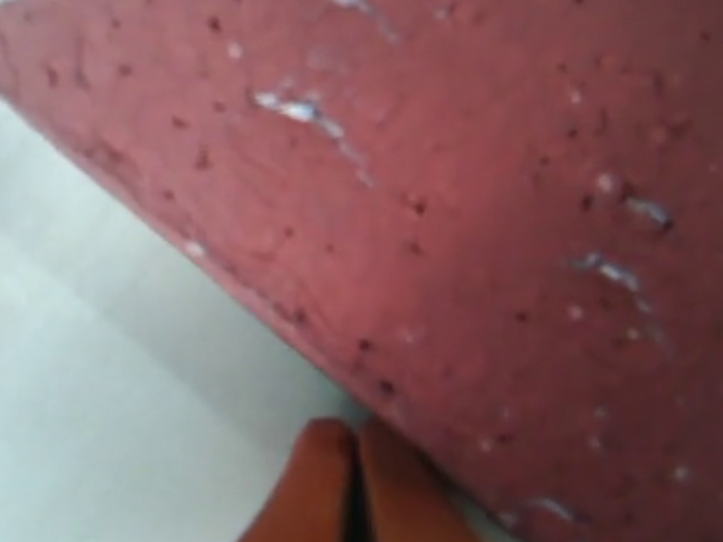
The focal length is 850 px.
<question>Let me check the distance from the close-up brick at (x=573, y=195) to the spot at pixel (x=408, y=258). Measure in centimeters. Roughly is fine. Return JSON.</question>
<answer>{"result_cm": 2}</answer>
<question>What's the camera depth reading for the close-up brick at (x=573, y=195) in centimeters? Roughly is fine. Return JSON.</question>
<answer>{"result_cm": 9}</answer>
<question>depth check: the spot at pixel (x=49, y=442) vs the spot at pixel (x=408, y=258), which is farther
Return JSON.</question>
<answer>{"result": "spot at pixel (x=49, y=442)"}</answer>
